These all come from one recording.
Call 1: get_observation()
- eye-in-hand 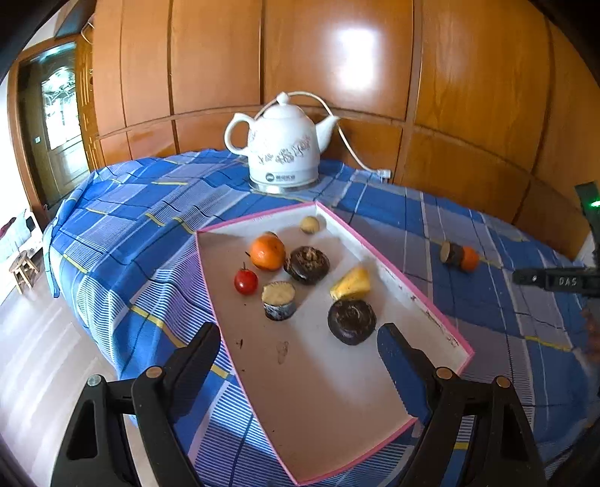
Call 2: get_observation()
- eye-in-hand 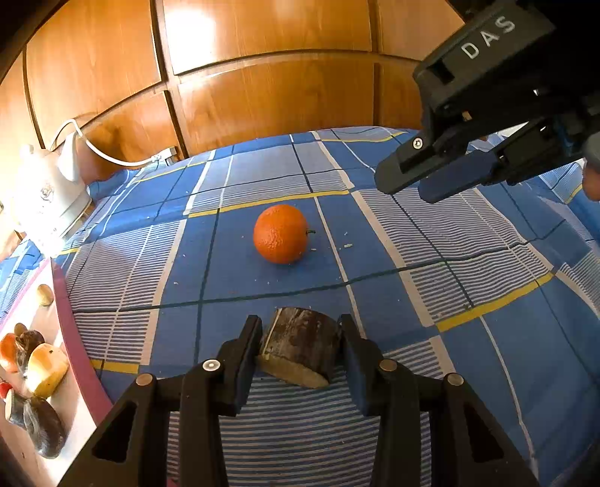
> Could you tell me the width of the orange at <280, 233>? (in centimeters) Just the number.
3.5
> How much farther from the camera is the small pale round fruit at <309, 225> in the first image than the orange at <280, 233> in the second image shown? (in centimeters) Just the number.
17.2
